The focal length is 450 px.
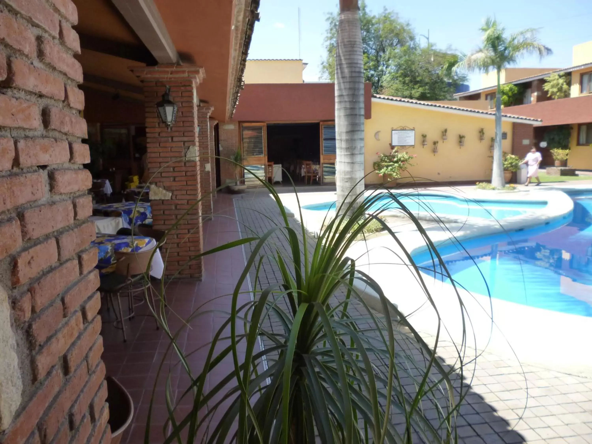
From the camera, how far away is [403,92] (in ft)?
112

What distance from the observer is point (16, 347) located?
0.97m

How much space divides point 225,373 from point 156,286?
2367 millimetres

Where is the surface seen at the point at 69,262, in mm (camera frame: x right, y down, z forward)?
(-637, 115, 1272)

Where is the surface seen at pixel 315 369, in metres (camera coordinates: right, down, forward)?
(0.06, 0.45, 1.37)

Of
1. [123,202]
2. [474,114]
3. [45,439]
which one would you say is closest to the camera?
[45,439]

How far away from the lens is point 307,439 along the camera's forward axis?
4.38ft

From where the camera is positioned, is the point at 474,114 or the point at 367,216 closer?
the point at 367,216

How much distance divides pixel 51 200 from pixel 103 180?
9.21m

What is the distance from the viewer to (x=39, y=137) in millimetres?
1150

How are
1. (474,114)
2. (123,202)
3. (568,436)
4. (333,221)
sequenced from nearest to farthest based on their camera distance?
(333,221) → (568,436) → (123,202) → (474,114)

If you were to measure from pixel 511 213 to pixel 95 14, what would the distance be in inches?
444

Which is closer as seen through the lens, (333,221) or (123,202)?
(333,221)

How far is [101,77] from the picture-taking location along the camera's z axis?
8.77 metres

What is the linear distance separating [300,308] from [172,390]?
2311 mm

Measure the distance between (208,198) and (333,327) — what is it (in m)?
8.73

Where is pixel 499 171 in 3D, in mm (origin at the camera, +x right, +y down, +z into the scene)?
(6851, -1689, 15195)

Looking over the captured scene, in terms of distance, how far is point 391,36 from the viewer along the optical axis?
3562cm

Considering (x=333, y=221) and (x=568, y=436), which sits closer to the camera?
(x=333, y=221)

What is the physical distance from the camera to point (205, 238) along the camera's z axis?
792 cm

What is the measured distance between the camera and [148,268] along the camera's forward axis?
1272 millimetres

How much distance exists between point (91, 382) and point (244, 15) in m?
3.28

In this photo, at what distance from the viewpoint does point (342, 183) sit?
8.14 meters
